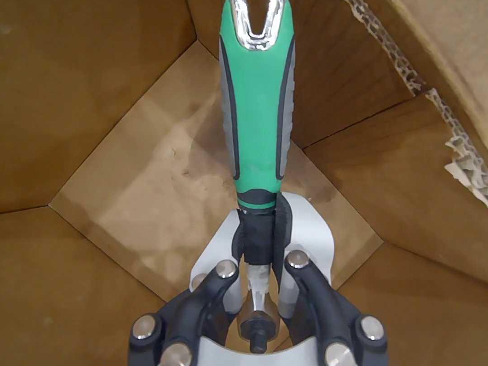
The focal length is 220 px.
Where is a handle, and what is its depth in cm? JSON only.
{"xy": [257, 65], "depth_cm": 7.5}
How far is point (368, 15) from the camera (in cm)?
7.4
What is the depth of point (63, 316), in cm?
14.8
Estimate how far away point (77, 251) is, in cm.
19.9
